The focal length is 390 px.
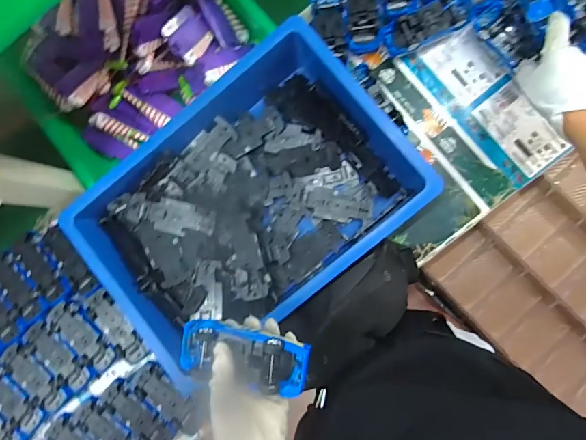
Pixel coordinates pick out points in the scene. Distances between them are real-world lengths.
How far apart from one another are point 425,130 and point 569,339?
0.532 metres

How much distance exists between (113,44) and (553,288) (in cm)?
91.9

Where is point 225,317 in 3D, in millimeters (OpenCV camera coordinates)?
(-99, 143, 572)

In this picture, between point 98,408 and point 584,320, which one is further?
point 584,320

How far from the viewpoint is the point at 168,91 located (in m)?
0.626

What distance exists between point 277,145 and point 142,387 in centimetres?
43.6

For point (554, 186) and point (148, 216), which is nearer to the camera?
point (148, 216)

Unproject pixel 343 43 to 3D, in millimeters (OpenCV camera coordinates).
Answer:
(78, -270, 596)

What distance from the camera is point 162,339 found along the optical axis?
0.545 m

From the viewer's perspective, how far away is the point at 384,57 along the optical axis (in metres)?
0.618

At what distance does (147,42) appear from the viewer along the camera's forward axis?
58.4 cm

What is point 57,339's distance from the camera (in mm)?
631

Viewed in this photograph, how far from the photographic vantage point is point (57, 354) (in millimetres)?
632

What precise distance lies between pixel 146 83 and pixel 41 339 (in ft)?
1.484

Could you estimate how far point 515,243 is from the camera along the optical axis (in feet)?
2.691

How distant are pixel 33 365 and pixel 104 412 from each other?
14.3 centimetres

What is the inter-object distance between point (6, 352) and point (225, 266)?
1.321 ft

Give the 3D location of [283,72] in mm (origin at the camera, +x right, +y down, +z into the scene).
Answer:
(-16, -236, 625)

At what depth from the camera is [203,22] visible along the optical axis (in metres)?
0.615

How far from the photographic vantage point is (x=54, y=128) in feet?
1.931
